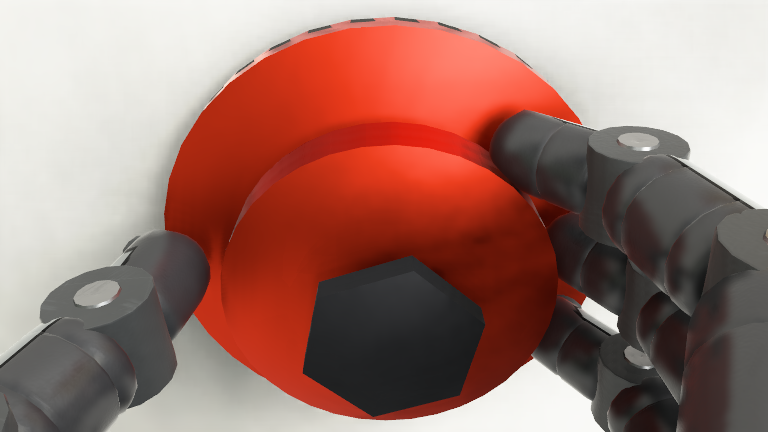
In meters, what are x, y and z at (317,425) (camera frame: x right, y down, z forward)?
(-0.020, 0.064, 0.186)

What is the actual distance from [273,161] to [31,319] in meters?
0.088

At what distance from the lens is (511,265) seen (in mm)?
121

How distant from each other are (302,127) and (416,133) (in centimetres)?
2.5

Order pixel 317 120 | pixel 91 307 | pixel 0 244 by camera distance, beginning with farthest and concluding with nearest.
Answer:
pixel 0 244 → pixel 317 120 → pixel 91 307

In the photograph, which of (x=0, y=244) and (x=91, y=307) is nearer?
(x=91, y=307)

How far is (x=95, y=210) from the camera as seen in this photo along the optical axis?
149 mm

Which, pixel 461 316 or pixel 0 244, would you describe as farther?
pixel 0 244

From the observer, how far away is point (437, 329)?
0.110 metres

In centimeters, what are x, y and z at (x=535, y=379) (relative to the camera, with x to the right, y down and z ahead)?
(4.4, 4.8, 17.9)

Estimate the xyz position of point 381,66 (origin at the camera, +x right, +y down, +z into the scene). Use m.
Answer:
(-0.001, -0.030, 0.123)

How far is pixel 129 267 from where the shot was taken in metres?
0.118

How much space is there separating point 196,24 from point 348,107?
3.7cm

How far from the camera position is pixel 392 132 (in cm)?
11.7

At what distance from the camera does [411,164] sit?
0.112m

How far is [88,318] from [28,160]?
2.31 inches

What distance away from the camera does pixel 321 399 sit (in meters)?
0.140

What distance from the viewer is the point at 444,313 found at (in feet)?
0.360

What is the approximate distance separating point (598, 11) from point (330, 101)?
59 millimetres

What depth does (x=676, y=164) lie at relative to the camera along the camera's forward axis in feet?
0.305

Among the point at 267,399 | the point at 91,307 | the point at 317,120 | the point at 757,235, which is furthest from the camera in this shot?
the point at 267,399

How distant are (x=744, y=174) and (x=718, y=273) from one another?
0.289ft
